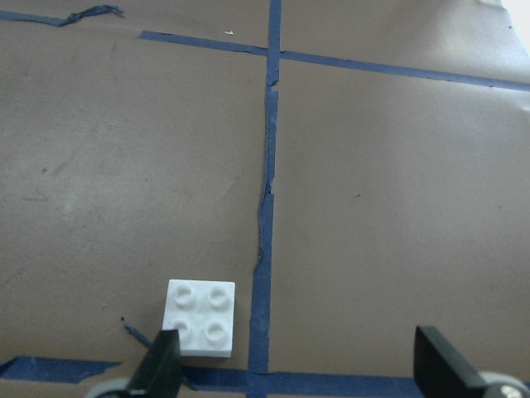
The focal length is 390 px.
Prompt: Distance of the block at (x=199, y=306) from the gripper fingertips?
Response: About 47 mm

